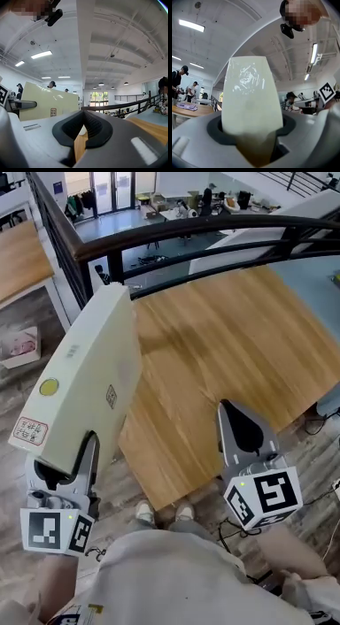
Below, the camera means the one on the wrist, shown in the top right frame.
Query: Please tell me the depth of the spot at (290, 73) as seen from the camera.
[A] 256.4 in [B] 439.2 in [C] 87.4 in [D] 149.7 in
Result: D
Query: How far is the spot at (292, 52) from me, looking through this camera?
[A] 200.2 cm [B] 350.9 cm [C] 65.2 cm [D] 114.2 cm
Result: A
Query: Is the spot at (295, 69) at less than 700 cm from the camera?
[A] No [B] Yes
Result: B
